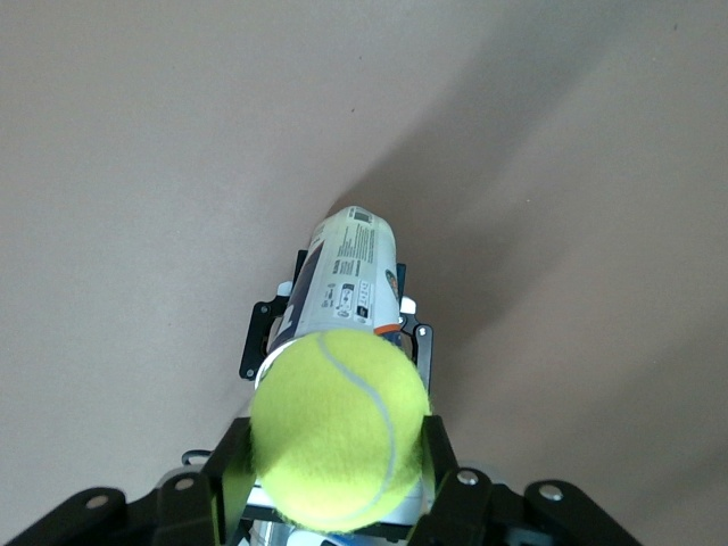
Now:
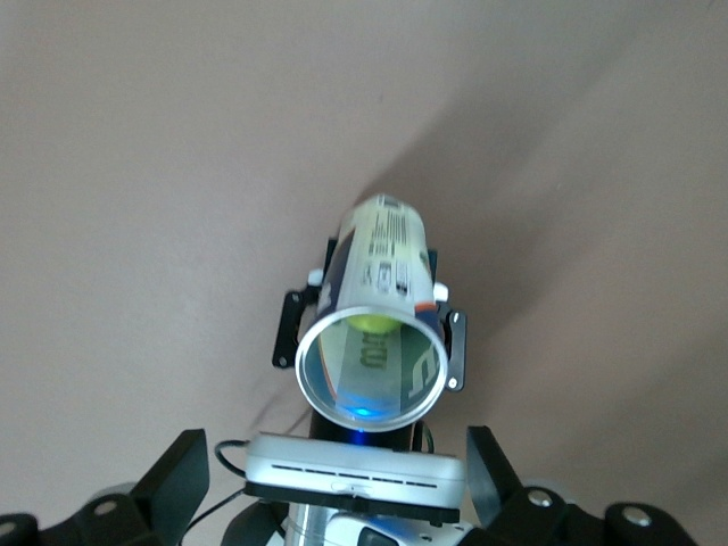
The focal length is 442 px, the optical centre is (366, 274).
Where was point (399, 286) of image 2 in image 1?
[361, 308]
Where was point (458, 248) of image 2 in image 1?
[431, 258]
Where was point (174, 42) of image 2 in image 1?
[143, 47]
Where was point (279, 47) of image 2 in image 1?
[250, 55]
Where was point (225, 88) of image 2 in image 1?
[196, 95]
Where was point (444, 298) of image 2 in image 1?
[411, 312]
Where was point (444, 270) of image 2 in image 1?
[414, 279]
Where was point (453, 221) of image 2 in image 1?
[425, 231]
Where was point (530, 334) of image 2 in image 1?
[501, 343]
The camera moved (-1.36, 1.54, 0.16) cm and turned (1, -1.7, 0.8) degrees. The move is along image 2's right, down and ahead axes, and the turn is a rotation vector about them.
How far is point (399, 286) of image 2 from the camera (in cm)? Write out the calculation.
Match in image 1: (361, 308)
Lens distortion: small
With the camera's turn undone = (361, 308) rotated by (-1, 1.7, -0.8) degrees = (375, 316)
Parallax in y = 316 - 286 = 30 px
Pixels from centre = 316 - 274 = 42 px
Depth = (focal length * move down - pixels from centre * move ahead) / parallax = (442 * 1.54 - 42 * 0.16) / 30 = (680.68 - 6.72) / 30 = 673.96 / 30 = 22.5 cm
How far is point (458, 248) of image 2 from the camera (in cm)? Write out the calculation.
Match in image 1: (431, 258)
Lens distortion: small
With the camera's turn undone = (431, 258) rotated by (-1, 1.7, -0.8) degrees = (444, 265)
Parallax in y = 265 - 248 = 17 px
Pixels from centre = 265 - 274 = -9 px
Depth = (focal length * move down - pixels from centre * move ahead) / parallax = (442 * 1.54 - (-9) * 0.16) / 17 = (680.68 - (-1.44)) / 17 = 682.12 / 17 = 40.1 cm
